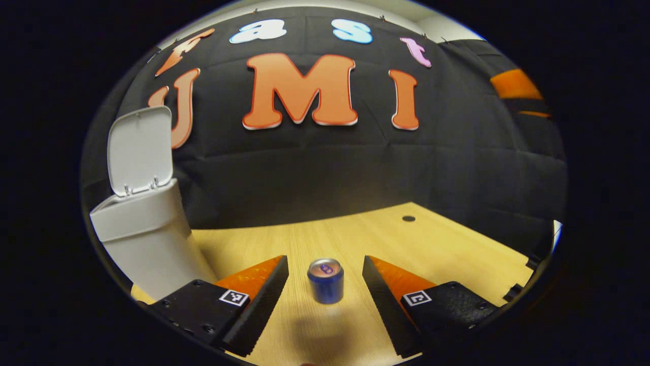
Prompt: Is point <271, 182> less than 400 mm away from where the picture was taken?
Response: no

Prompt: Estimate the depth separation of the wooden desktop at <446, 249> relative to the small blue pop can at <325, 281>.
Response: ~142 mm

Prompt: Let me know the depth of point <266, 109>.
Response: ~462 mm

